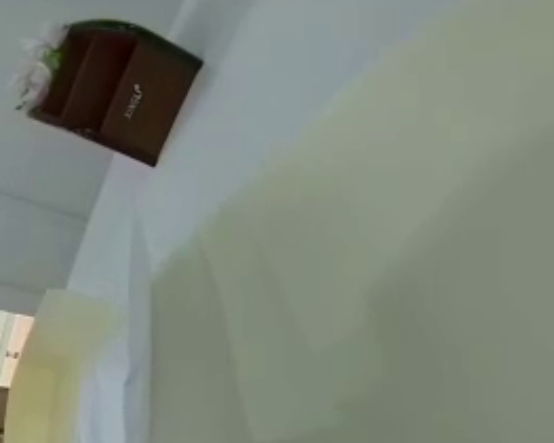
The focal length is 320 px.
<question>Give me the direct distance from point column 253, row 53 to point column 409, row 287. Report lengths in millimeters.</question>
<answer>187 millimeters</answer>
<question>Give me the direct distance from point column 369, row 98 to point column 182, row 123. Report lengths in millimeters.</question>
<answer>166 millimeters</answer>
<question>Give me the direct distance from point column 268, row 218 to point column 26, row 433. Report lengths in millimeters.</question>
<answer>330 millimeters</answer>
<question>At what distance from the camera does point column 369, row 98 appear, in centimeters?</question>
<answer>About 14.6 centimeters.</answer>
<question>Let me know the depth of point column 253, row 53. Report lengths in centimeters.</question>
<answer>Roughly 22.6 centimeters.</answer>
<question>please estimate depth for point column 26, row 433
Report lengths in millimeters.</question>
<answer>The camera is 206 millimeters from point column 26, row 433.</answer>
